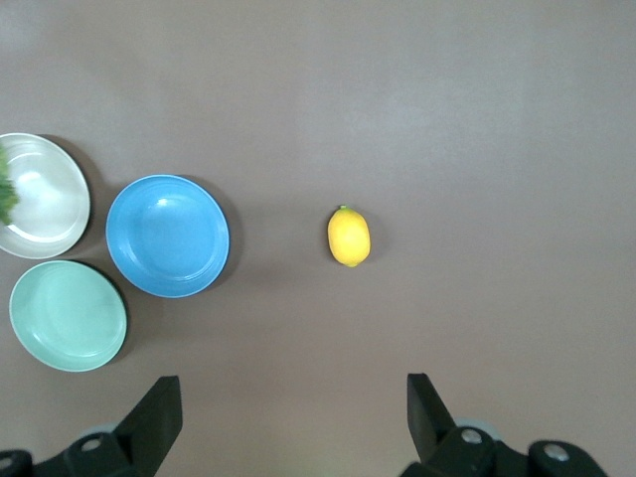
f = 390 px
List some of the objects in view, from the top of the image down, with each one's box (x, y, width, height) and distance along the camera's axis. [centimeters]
1. white plate: [0, 133, 90, 126]; 61.7 cm
2. green leafy vegetable: [0, 144, 19, 81]; 60.8 cm
3. blue plate: [106, 175, 124, 123]; 61.9 cm
4. yellow lemon: [328, 206, 43, 61]; 54.5 cm
5. mint green plate: [10, 260, 117, 112]; 65.5 cm

